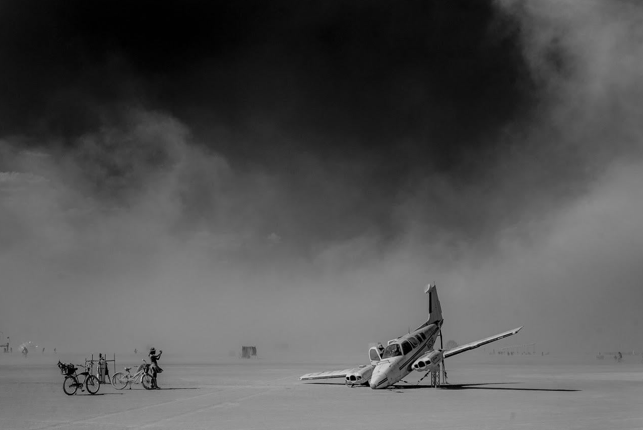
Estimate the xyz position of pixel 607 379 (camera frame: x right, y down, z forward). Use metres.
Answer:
(19.03, 10.97, 46.90)

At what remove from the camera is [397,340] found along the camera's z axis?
119 ft

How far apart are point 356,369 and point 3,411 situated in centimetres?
2071

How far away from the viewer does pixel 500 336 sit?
39.7m

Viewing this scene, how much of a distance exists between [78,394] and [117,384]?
12.4ft

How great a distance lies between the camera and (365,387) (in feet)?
124

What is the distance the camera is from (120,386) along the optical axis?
38.9 metres

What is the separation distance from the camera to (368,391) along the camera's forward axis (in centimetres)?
3422

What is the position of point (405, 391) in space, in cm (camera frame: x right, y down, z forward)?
(416, 878, 3445)

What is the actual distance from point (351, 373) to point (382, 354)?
288cm

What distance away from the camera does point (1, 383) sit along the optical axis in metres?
40.7

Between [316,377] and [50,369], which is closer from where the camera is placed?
[316,377]

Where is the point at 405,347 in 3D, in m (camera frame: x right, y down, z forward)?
(4.37, 6.93, 36.33)

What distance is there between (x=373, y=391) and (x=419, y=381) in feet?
19.6

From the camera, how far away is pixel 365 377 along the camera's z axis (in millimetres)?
38716

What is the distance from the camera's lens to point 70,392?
32412 mm

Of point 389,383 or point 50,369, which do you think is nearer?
point 389,383

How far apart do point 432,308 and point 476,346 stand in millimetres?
3874

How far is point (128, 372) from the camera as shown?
36614 mm

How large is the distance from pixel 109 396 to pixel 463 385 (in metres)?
19.5
